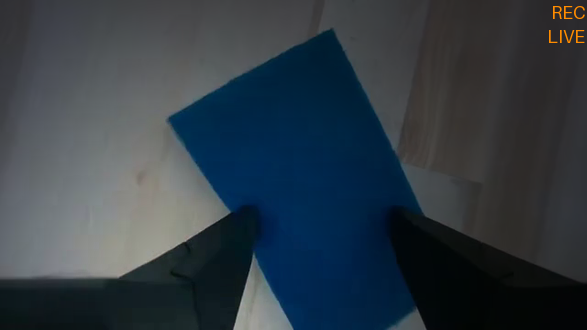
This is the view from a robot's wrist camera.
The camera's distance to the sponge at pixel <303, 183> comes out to ten centimetres.
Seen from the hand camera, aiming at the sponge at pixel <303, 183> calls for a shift up.
